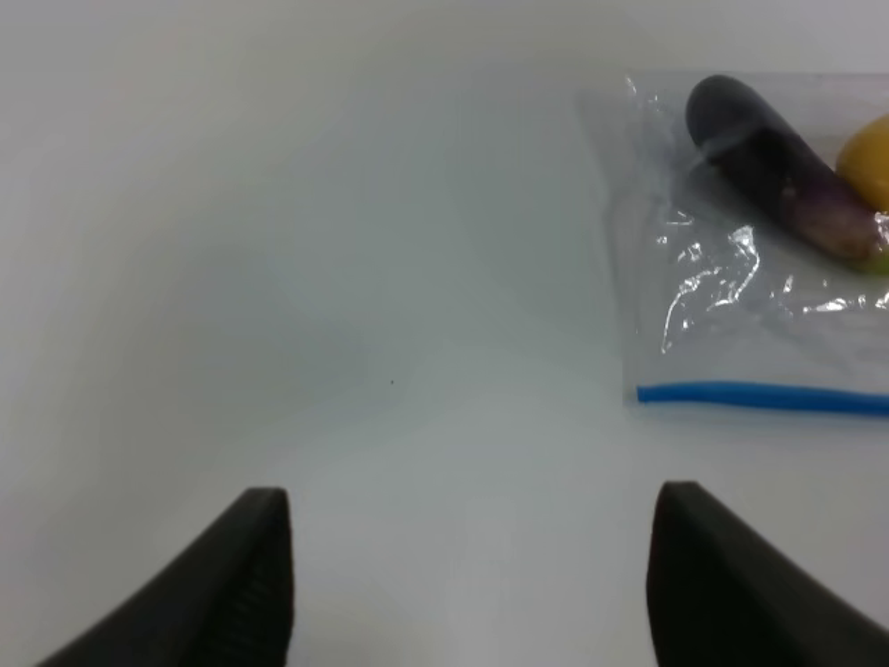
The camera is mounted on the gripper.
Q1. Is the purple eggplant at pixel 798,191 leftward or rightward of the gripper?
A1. The answer is right.

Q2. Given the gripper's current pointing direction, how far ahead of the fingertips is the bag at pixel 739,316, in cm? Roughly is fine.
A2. 29 centimeters in the pointing direction.

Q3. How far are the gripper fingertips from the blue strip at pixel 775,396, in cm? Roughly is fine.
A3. My estimate: 31 centimeters.

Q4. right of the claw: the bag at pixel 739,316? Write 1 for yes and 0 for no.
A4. 1

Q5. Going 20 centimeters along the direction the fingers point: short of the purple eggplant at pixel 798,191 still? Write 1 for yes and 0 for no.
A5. 1

